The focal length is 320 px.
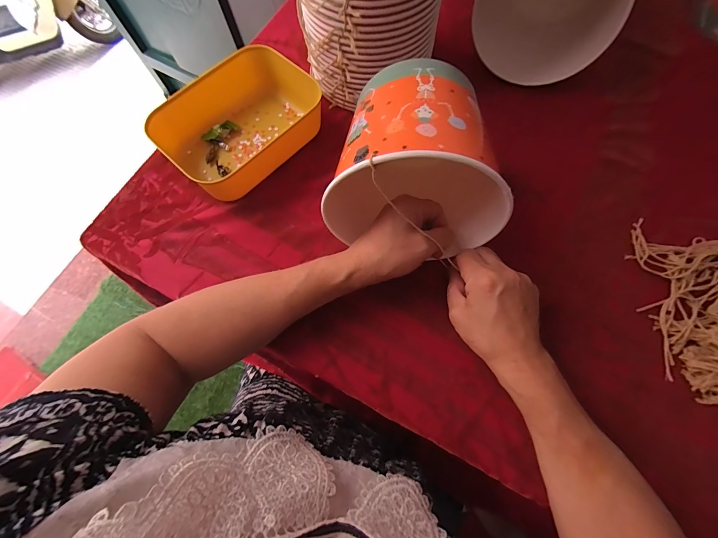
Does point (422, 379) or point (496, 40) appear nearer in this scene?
point (422, 379)

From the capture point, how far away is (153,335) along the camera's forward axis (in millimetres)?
279

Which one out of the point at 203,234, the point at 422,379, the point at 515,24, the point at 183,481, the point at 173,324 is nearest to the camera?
the point at 183,481

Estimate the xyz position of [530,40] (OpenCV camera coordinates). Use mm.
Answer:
(253, -337, 466)

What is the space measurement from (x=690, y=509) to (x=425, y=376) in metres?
0.246

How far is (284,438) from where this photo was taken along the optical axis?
256mm

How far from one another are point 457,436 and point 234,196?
359 mm

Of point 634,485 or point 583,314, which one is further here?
point 583,314

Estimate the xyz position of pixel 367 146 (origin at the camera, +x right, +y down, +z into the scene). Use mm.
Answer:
(7, -98, 253)

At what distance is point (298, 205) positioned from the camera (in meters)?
0.394

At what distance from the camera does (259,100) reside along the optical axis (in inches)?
17.83

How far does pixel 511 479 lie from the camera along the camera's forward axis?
0.295 meters

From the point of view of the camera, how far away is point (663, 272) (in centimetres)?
34.6

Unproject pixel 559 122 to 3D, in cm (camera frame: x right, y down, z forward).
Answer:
(27.9, -20.4, 44.0)

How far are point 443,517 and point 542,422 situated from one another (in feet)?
1.157

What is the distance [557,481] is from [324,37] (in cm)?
49.2

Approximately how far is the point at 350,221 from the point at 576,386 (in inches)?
11.56

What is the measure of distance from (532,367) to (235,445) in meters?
0.245

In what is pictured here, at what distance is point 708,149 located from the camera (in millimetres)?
410

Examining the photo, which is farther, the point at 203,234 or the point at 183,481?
the point at 203,234

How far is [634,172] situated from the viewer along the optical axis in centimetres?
40.4

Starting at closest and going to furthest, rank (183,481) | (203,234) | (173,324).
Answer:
(183,481), (173,324), (203,234)

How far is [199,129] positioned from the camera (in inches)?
16.62
